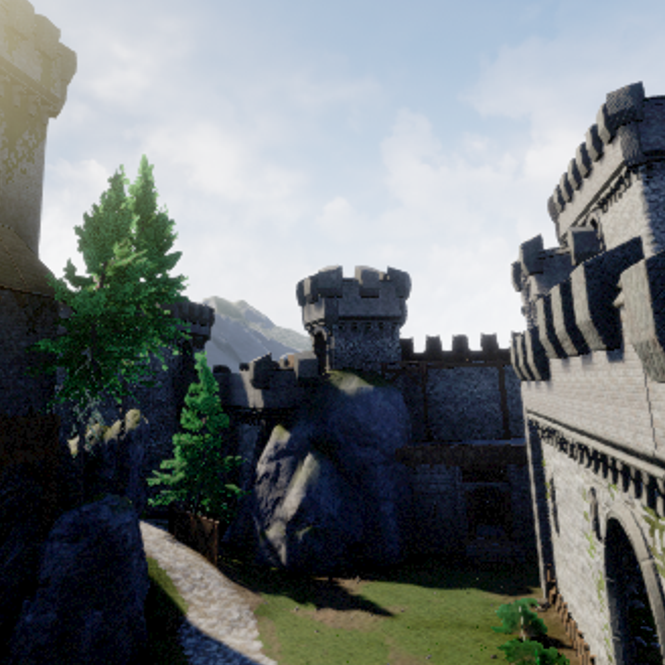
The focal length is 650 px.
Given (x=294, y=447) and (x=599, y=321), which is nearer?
(x=599, y=321)

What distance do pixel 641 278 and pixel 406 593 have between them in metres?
26.3

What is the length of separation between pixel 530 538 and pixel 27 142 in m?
34.5

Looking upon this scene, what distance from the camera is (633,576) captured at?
62.1ft

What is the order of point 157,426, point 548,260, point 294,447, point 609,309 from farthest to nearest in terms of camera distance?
point 157,426 > point 294,447 > point 548,260 > point 609,309

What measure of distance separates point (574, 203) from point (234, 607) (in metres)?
32.9

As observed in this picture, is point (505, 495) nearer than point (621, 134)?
No

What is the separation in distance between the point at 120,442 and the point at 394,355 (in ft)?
70.7

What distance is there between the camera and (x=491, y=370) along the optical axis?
46676 mm

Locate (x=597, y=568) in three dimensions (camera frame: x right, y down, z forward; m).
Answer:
(7.95, 6.88, 21.21)

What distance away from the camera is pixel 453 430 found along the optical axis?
46904 millimetres

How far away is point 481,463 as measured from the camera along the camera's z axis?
3966 cm

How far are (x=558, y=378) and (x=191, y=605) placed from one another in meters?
19.6

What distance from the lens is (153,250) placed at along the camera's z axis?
1202 inches

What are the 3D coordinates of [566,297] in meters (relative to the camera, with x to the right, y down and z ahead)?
(5.90, -1.00, 16.61)

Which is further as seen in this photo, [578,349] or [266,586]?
[266,586]

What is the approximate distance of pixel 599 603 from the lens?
854 inches

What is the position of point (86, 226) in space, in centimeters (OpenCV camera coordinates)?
(-1007, -444, 2588)

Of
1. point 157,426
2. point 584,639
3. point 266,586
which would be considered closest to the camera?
point 584,639

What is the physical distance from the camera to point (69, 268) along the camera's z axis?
1070 inches

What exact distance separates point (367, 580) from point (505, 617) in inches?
348

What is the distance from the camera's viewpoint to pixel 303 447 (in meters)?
41.1

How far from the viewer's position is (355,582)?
114 feet
